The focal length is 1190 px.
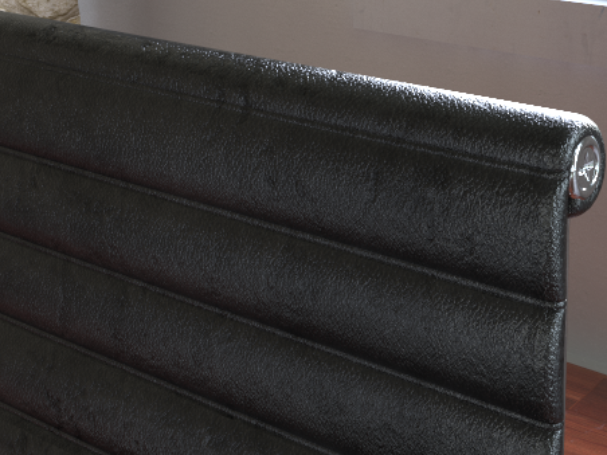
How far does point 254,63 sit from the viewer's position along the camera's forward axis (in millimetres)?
554

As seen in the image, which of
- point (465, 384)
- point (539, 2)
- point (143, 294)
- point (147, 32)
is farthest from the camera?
point (147, 32)

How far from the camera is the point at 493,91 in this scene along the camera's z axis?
2338mm

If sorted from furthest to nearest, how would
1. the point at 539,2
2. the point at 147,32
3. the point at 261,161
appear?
1. the point at 147,32
2. the point at 539,2
3. the point at 261,161

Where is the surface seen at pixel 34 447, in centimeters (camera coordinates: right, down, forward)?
(-16, 13, 68)

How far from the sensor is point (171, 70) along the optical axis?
1.88 feet

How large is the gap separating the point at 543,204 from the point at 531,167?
0.6 inches

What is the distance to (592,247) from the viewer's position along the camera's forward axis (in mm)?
2305

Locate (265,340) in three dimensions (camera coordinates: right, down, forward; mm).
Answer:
(-18, 54, 569)

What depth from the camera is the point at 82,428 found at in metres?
0.65

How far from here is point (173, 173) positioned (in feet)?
1.90

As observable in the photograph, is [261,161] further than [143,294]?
No

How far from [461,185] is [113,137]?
0.65 feet

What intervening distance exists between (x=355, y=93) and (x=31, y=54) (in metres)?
0.21

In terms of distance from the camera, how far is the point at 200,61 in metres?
0.57

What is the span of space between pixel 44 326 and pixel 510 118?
0.32 m

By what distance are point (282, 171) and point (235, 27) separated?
2.23 meters

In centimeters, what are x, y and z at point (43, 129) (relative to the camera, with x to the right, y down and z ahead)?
(-14, -5, 63)

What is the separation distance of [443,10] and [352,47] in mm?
251

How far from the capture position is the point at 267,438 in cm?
58

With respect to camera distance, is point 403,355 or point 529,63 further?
point 529,63

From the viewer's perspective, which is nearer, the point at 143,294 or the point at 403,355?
the point at 403,355

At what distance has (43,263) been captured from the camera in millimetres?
661
